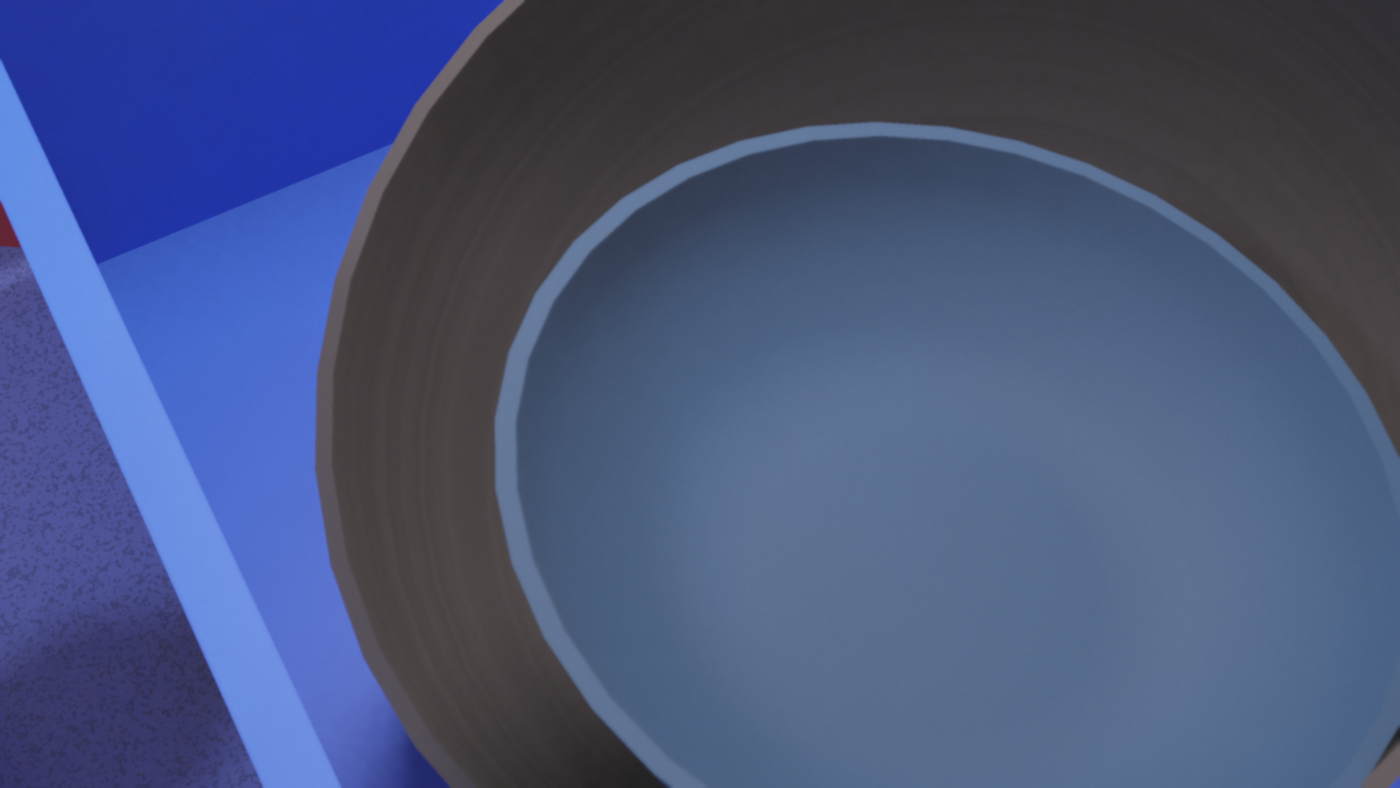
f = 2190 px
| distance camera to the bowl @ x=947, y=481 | 0.36 m |
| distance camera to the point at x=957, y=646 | 0.34 m |
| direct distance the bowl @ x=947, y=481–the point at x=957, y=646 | 0.03 m |
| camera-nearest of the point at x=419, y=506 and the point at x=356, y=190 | the point at x=419, y=506 |
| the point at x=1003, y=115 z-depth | 0.41 m |
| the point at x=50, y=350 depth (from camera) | 0.56 m |
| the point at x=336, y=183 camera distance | 0.59 m |
